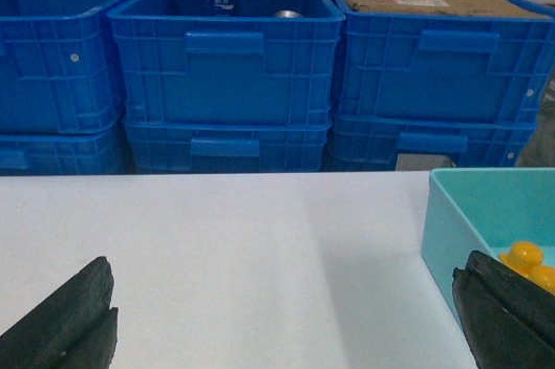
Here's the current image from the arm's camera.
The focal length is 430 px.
(1) How far forward along the tool axis does the blue box @ <442, 220> sit relative to the gripper's fingertips?
A. 24.3 centimeters
B. 11.9 centimeters
Solution: A.
(2) how much do we shift the wrist sideways to center the fingers on the blue box @ <442, 220>
A. 17.1 centimeters to the right
B. 17.1 centimeters to the left
Solution: A.
